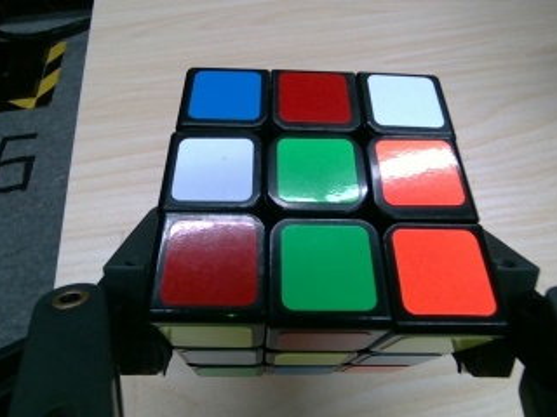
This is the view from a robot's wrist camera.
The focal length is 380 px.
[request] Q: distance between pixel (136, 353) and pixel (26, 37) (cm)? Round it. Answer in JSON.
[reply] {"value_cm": 163}
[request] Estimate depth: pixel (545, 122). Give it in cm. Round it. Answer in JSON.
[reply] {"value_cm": 23}
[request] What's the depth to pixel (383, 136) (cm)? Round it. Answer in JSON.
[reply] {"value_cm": 7}
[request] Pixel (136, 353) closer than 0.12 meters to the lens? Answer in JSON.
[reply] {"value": true}
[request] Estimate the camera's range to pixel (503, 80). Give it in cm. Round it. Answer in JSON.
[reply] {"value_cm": 25}
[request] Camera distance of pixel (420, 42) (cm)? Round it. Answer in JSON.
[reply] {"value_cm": 27}
